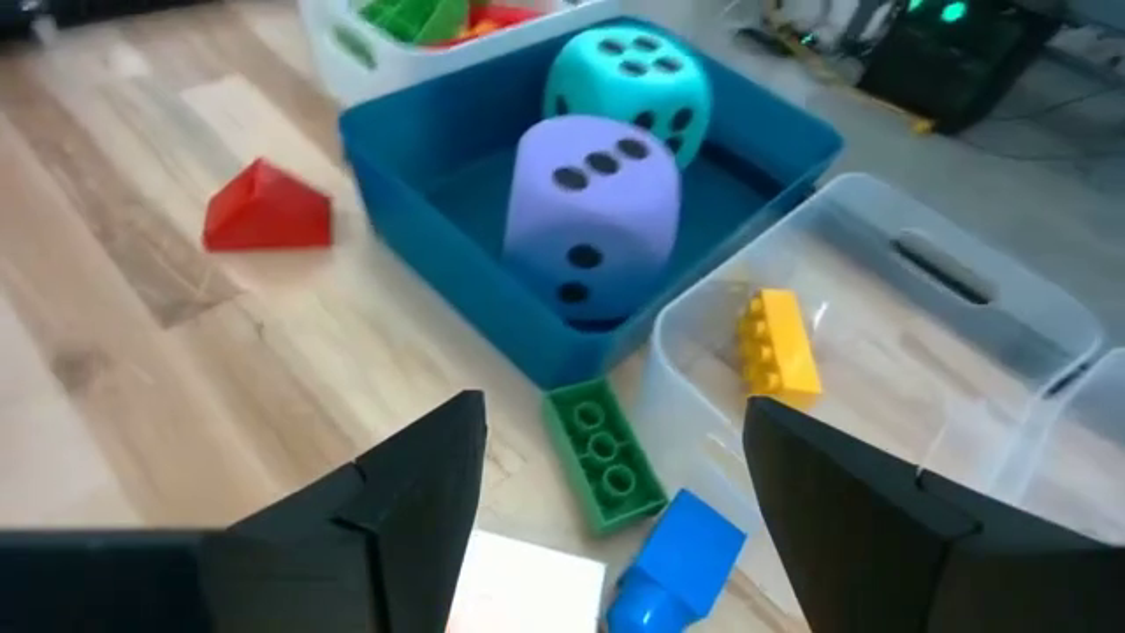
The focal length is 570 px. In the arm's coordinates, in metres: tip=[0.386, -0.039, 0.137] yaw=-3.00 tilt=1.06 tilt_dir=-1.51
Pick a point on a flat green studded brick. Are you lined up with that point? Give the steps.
Flat green studded brick: at (602, 454)
Going straight down, the gripper lands at: (539, 598)
Gap right in the picture: about 0.027 m
Gap up in the picture: about 0.062 m
Picture right, in the arm's axes = (cos(yaw), sin(yaw)) = (cos(-3.00), sin(-3.00)) = (-0.990, -0.141)
Picture up, in the arm's axes = (-sin(yaw), cos(yaw)) = (0.141, -0.990)
Move = gap right * picture right + gap up * picture up = 0.027 * (-0.990, -0.141) + 0.062 * (0.141, -0.990) = (-0.018, -0.065) m
Target = tip + move = (0.386, -0.039) + (-0.018, -0.065) = (0.368, -0.104) m
Length of the move = sqrt((-0.018)^2 + (-0.065)^2) = 0.067 m
Lined up (within 0.02 m)? 0.067 >= 0.02, so no
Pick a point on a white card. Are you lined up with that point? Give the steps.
White card: at (515, 589)
Going straight down, the gripper lands at: (539, 598)
Gap right in the picture: about -0.009 m
Gap up in the picture: about 0.003 m
Picture right, in the arm's axes = (cos(yaw), sin(yaw)) = (cos(-3.00), sin(-3.00)) = (-0.990, -0.141)
Picture up, in the arm's axes = (-sin(yaw), cos(yaw)) = (0.141, -0.990)
Move = gap right * picture right + gap up * picture up = -0.009 * (-0.990, -0.141) + 0.003 * (0.141, -0.990) = (0.009, -0.002) m
Target = tip + move = (0.386, -0.039) + (0.009, -0.002) = (0.395, -0.041) m
Length of the move = sqrt(0.009^2 + (-0.002)^2) = 0.009 m
Lined up (within 0.02 m)? 0.009 < 0.02, so yes
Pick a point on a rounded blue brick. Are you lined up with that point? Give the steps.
Rounded blue brick: at (679, 558)
Going straight down, the gripper lands at: (539, 598)
Gap right in the picture: about 0.051 m
Gap up in the picture: about 0.013 m
Picture right, in the arm's axes = (cos(yaw), sin(yaw)) = (cos(-3.00), sin(-3.00)) = (-0.990, -0.141)
Picture up, in the arm's axes = (-sin(yaw), cos(yaw)) = (0.141, -0.990)
Move = gap right * picture right + gap up * picture up = 0.051 * (-0.990, -0.141) + 0.013 * (0.141, -0.990) = (-0.049, -0.020) m
Target = tip + move = (0.386, -0.039) + (-0.049, -0.020) = (0.337, -0.059) m
Length of the move = sqrt((-0.049)^2 + (-0.020)^2) = 0.053 m
Lined up (within 0.02 m)? 0.053 >= 0.02, so no
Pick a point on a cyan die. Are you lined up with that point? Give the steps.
Cyan die: at (631, 83)
Going straight down, the gripper lands at: (539, 598)
Gap right in the picture: about 0.038 m
Gap up in the picture: about 0.256 m
Picture right, in the arm's axes = (cos(yaw), sin(yaw)) = (cos(-3.00), sin(-3.00)) = (-0.990, -0.141)
Picture up, in the arm's axes = (-sin(yaw), cos(yaw)) = (0.141, -0.990)
Move = gap right * picture right + gap up * picture up = 0.038 * (-0.990, -0.141) + 0.256 * (0.141, -0.990) = (-0.002, -0.259) m
Target = tip + move = (0.386, -0.039) + (-0.002, -0.259) = (0.384, -0.298) m
Length of the move = sqrt((-0.002)^2 + (-0.259)^2) = 0.259 m
Lined up (within 0.02 m)? 0.259 >= 0.02, so no
